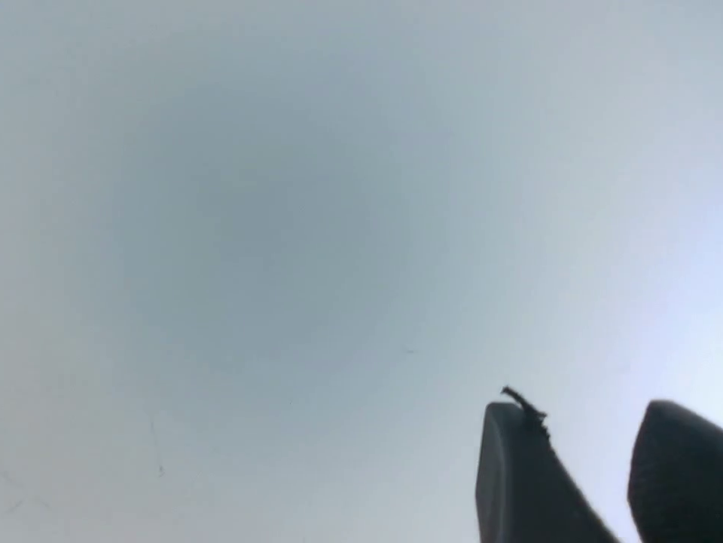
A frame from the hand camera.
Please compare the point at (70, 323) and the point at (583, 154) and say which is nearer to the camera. point at (70, 323)
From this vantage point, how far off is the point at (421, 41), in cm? 72.8
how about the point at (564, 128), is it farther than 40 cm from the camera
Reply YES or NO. YES.
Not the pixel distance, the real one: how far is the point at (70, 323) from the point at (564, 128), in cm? 58.1
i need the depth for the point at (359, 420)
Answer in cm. 79.9
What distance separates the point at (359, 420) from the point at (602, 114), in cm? 45.2
